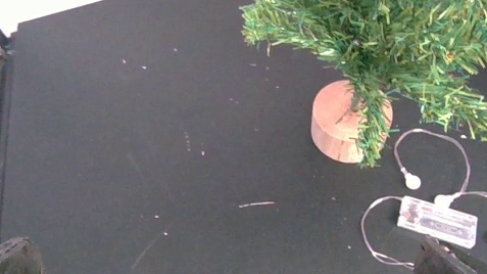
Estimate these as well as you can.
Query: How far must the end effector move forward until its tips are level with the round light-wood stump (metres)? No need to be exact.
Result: 0.36 metres.
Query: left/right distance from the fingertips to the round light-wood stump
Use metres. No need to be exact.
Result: 0.12 metres right.
